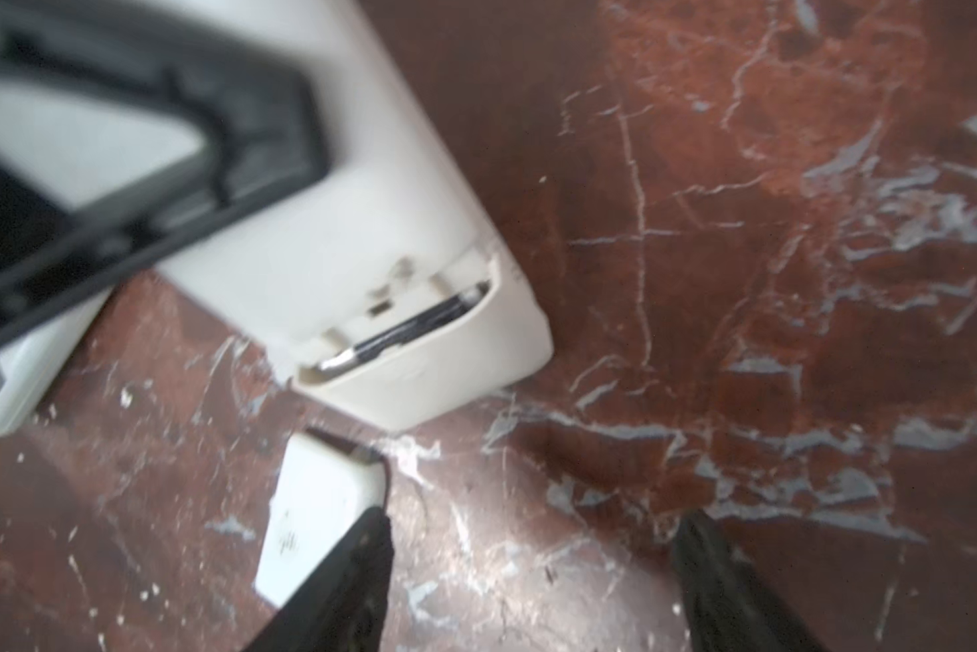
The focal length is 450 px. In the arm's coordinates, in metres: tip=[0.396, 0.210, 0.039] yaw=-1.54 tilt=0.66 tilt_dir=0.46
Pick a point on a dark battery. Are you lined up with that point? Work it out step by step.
Dark battery: at (403, 326)
Going straight down, the gripper lands at: (554, 485)
Gap right in the image ≈ -0.023 m
Gap up in the image ≈ 0.040 m
Image right, in the arm's axes = (cos(yaw), sin(yaw)) = (cos(-1.54), sin(-1.54)) = (0.031, -1.000)
Image up, in the arm's axes = (-sin(yaw), cos(yaw)) = (1.000, 0.031)
Move = gap right * image right + gap up * image up = -0.023 * (0.031, -1.000) + 0.040 * (1.000, 0.031) = (0.039, 0.024) m
Goal = tip + move = (0.396, 0.210) + (0.039, 0.024) = (0.435, 0.234) m
Distance to move = sqrt(0.039^2 + 0.024^2) = 0.046 m
Lined up (within 0.02 m)? 0.046 >= 0.02, so no
